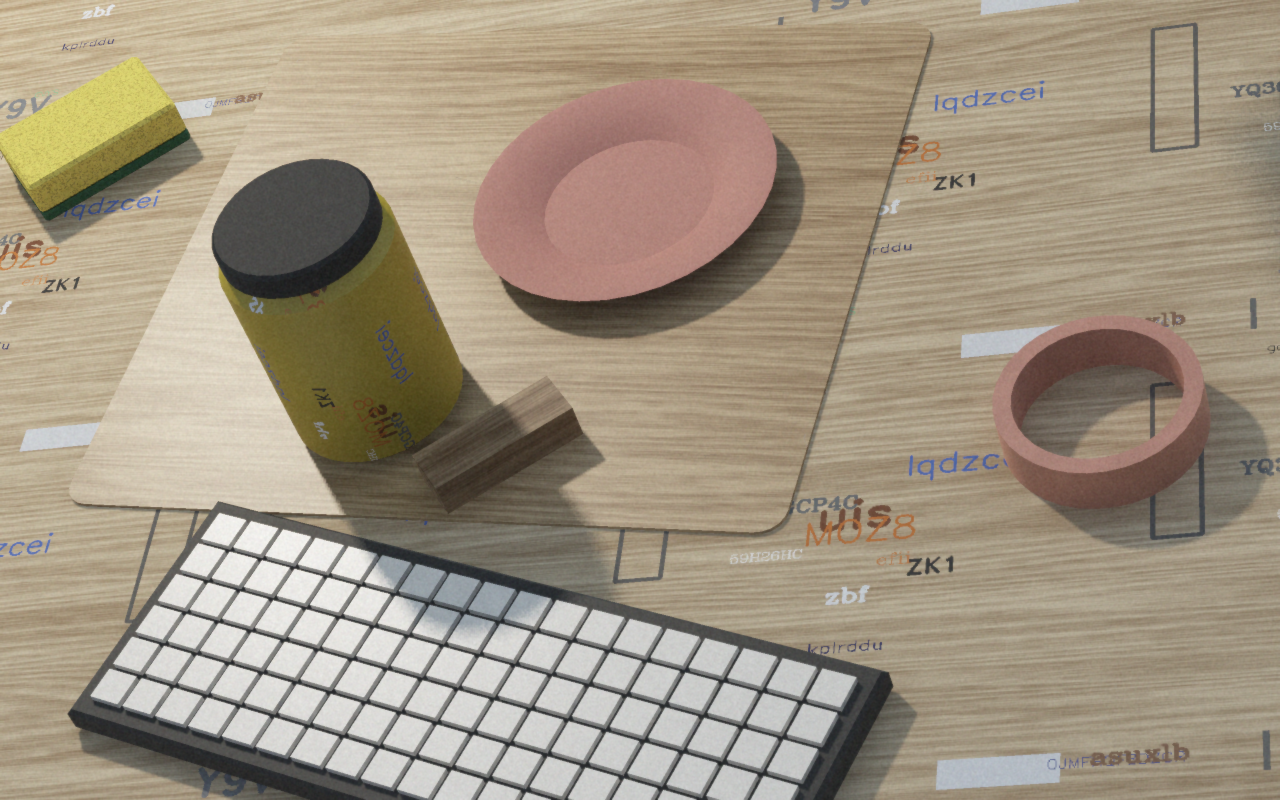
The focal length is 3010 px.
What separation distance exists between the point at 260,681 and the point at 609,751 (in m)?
0.177

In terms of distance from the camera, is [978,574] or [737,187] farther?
[737,187]

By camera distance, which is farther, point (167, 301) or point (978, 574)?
point (167, 301)

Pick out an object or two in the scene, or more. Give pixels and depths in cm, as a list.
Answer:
- keyboard (459,682): 131.1 cm
- plate (624,190): 151.4 cm

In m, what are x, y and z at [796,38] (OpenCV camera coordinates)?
(0.081, -0.188, 1.564)

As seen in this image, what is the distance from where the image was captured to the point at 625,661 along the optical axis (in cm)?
129.2

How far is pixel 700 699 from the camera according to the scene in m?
1.267

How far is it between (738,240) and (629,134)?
10.3 cm

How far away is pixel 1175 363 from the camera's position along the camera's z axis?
1.320 metres

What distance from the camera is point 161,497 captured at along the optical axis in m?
1.459

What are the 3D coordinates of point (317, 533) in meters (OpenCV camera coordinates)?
(-0.150, 0.062, 1.397)

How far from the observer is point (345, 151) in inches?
63.03

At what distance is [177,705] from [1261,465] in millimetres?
489

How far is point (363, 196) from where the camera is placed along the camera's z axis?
4.489ft

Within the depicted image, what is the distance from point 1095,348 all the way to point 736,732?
0.818 feet

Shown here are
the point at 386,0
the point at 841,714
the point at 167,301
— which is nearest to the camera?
the point at 841,714

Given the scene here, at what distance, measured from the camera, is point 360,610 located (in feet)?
4.439

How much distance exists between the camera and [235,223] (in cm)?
138.0
